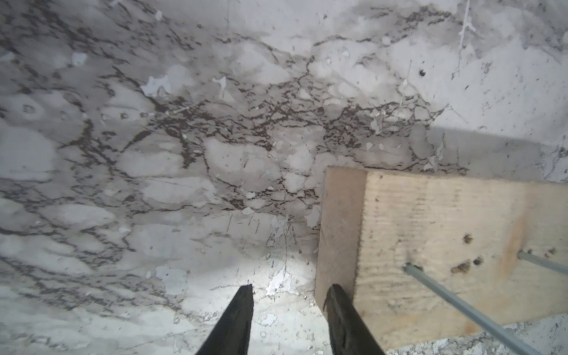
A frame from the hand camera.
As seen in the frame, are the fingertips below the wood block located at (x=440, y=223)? Yes.
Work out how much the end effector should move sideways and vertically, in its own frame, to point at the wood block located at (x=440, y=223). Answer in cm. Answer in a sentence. In gripper coordinates, pointing the fingers straight at the wood block located at (x=440, y=223) calls for a shift of 7.2 centimeters to the right and 2.9 centimeters up.
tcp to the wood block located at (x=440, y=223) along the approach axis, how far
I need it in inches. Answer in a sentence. The approach depth from the fingertips to the wood block located at (x=440, y=223) is about 0.5 inches.
